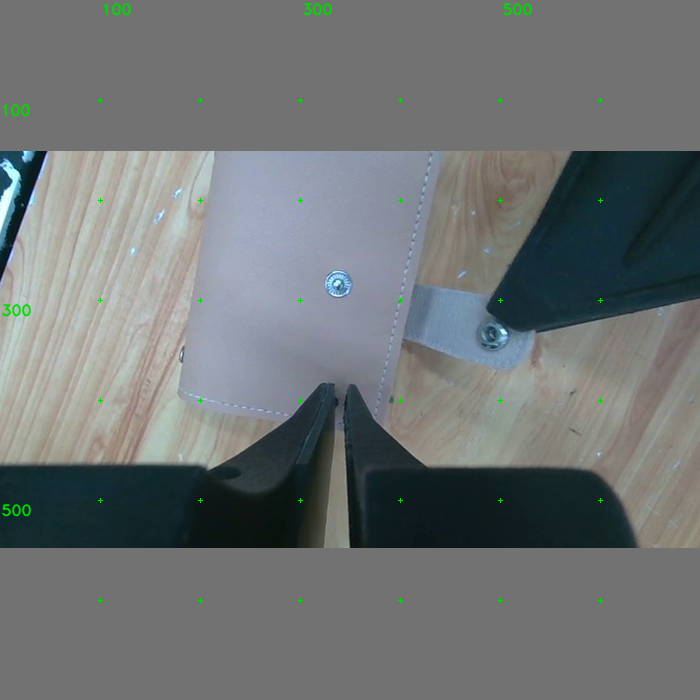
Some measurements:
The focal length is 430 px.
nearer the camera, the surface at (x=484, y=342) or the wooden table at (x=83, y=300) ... surface at (x=484, y=342)
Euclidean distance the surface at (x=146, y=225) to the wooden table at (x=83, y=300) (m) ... 0.038
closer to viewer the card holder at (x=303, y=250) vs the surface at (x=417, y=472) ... surface at (x=417, y=472)
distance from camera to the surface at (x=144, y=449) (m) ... 0.177
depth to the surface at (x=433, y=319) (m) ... 0.143
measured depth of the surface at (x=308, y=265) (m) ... 0.142
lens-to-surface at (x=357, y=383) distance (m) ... 0.152
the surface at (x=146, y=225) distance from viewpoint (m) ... 0.161
